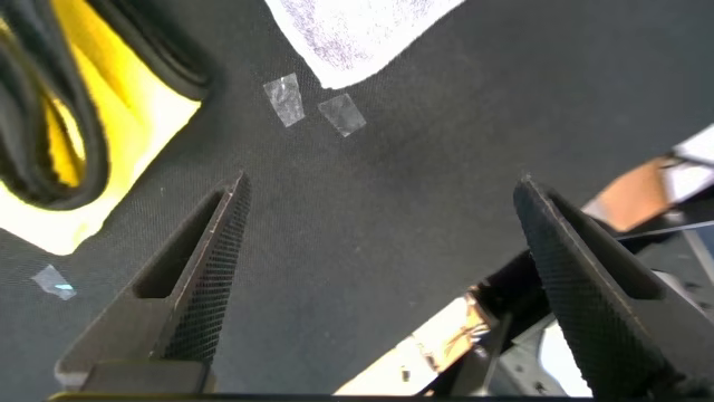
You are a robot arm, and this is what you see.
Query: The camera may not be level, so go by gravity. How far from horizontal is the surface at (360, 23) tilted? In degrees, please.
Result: 6
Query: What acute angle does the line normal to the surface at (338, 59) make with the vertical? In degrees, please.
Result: 33
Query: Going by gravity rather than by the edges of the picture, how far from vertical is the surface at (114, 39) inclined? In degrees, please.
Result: 74
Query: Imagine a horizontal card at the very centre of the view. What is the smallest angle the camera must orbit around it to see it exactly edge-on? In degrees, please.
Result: 66
